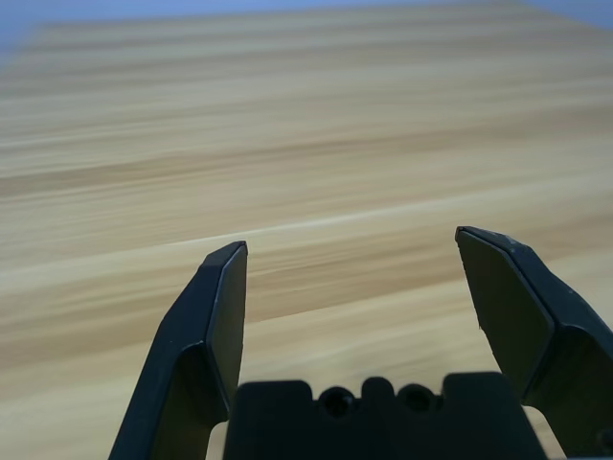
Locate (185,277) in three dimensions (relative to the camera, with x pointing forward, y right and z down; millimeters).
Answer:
(273, -88, 33)

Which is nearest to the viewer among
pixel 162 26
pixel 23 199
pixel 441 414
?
pixel 441 414

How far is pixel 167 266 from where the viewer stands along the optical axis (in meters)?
0.28

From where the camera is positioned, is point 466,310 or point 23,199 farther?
point 23,199

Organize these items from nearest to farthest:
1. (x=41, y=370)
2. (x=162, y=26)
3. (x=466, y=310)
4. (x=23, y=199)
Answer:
(x=41, y=370), (x=466, y=310), (x=23, y=199), (x=162, y=26)

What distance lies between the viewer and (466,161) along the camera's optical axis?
37.7 cm

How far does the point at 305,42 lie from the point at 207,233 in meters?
0.36

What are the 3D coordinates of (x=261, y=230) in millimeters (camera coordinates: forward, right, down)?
(309, -36, -2)

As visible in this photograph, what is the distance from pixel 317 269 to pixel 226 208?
0.10 meters

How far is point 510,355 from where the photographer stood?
0.09m

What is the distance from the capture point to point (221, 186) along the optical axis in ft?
1.11

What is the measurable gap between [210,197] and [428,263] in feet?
0.63

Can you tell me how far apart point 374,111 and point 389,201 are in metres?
0.14

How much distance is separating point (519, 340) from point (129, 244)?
27.6 centimetres

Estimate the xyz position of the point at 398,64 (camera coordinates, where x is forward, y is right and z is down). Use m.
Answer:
(0.493, 0.121, -0.220)

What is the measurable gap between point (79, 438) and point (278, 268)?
15.5 cm

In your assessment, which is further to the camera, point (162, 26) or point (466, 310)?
point (162, 26)

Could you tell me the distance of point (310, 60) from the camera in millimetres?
494

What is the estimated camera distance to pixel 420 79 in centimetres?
47.1

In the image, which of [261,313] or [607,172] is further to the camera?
[607,172]

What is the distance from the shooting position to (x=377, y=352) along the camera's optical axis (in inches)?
9.42

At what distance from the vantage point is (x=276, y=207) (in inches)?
12.79

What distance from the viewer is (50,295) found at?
255mm
